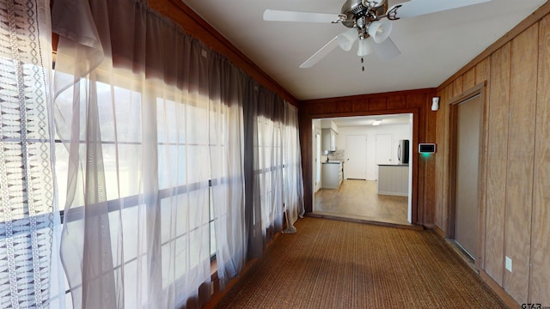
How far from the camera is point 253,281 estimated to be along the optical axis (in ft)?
6.93

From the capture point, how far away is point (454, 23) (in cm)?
163

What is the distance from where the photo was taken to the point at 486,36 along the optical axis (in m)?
1.83

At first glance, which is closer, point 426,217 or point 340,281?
point 340,281

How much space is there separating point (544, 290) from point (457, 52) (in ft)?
7.22

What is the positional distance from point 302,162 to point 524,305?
3.17m

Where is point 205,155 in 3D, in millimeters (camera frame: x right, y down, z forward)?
(-528, 10, 1520)

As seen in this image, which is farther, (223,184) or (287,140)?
(287,140)

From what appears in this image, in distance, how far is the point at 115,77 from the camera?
3.26ft

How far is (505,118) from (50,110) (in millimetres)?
3155

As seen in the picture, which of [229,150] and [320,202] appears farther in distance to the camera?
[320,202]

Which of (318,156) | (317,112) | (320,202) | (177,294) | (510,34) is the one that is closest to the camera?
(177,294)

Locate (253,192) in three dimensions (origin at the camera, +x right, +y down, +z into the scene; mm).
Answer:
(-245, 427, 2221)

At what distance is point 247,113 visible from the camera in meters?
2.14

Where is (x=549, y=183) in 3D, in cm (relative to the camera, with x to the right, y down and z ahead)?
(194, 20, 141)

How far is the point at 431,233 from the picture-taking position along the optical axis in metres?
3.21

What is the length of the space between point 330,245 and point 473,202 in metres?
1.84

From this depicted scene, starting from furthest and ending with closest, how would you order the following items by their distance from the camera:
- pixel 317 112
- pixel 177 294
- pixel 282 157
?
pixel 317 112 → pixel 282 157 → pixel 177 294

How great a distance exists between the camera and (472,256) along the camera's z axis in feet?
8.05

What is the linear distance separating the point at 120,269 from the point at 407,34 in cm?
267

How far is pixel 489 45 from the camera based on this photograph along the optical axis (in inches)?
78.4

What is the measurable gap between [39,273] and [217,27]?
183cm

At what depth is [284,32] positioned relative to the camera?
5.68 ft
